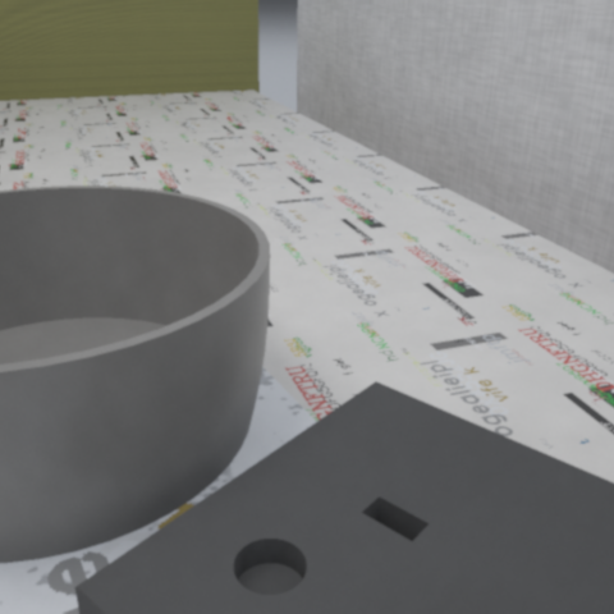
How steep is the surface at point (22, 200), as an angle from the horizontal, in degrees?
90°
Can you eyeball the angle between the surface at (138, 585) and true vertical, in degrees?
90°
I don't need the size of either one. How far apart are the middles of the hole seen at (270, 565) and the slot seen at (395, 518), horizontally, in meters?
0.050 m
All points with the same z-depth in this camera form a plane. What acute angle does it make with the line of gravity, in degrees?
25°
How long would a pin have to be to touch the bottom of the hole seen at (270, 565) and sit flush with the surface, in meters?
0.012 m
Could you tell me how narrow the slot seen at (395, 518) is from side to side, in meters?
0.011 m
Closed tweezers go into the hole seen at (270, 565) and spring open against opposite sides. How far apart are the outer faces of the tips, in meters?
0.024 m
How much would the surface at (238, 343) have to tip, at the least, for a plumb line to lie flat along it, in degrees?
2°
